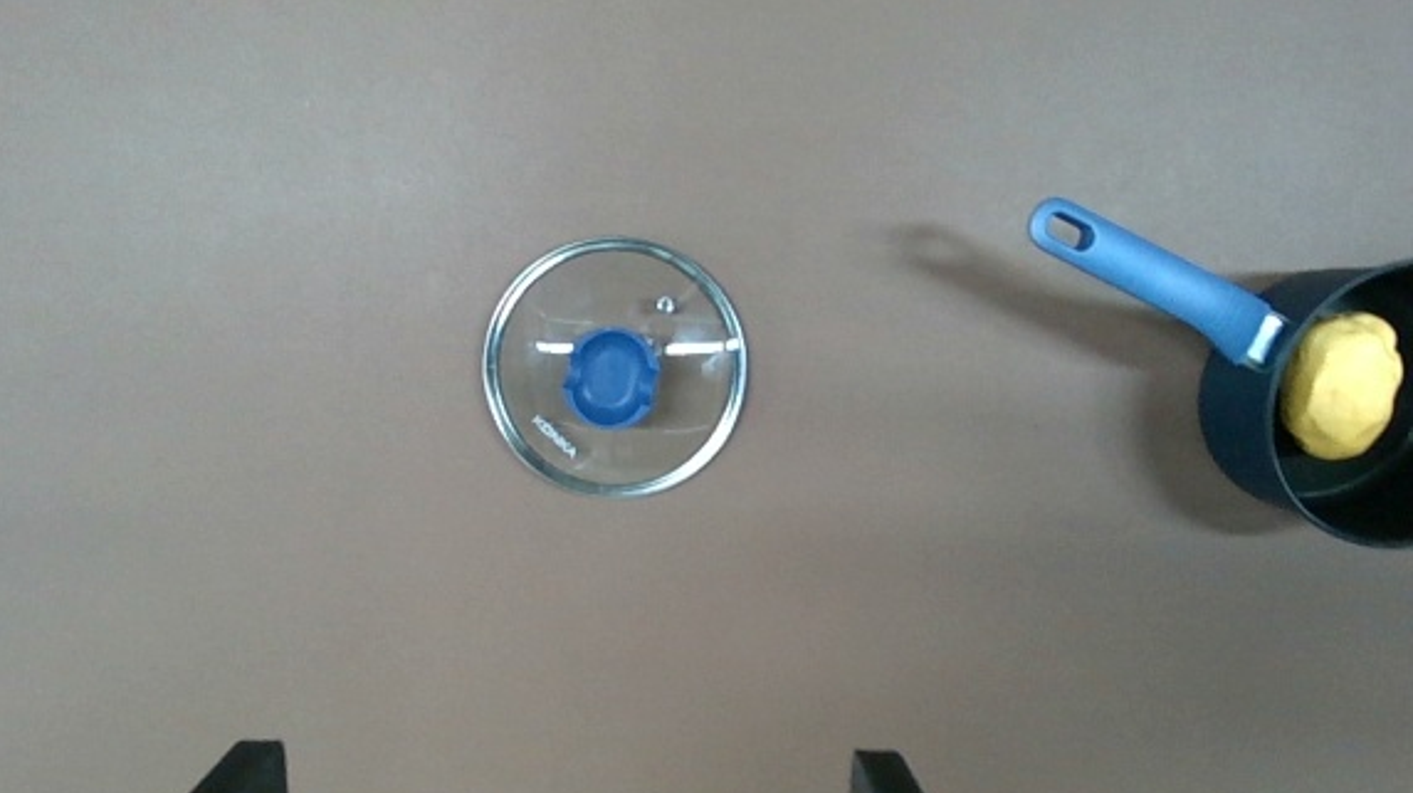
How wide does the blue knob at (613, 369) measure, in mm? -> 54 mm or so.
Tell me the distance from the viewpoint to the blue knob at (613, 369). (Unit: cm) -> 58.2 cm, roughly.
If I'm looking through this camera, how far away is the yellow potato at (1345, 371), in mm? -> The depth is 560 mm.
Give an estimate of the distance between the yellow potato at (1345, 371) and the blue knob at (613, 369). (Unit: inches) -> I get 17.0 in.
